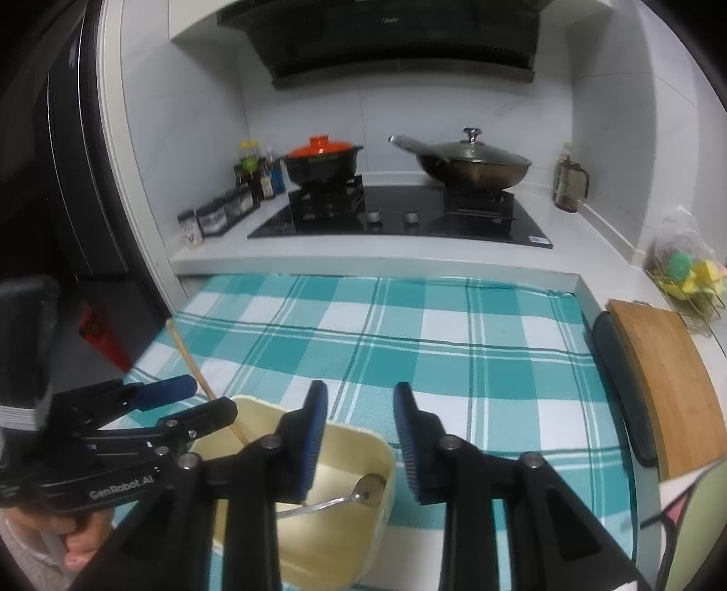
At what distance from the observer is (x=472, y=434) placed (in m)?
0.29

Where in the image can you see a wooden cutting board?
(667, 387)

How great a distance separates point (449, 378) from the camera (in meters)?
0.35

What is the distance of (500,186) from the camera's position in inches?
21.89

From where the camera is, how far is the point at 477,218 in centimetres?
61.9

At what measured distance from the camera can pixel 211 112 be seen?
0.67 metres

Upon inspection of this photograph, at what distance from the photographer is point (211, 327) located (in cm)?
49.5

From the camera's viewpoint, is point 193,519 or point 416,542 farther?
point 416,542

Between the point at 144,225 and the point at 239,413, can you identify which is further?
the point at 144,225

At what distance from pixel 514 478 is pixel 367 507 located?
0.24 m

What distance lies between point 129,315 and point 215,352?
0.77m

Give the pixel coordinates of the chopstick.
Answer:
[191, 363]

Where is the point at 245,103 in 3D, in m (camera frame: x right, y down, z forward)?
(-0.457, -0.847, 0.816)

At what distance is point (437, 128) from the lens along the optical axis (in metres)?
0.78

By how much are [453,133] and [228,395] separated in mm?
988

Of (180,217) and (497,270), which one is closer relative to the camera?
(497,270)

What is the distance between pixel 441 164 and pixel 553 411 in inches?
21.24

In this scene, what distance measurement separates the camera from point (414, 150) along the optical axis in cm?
42.1

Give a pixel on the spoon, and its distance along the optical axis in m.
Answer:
(364, 493), 0.240 m

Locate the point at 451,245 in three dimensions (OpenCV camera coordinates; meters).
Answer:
(0.186, -0.138, 0.526)
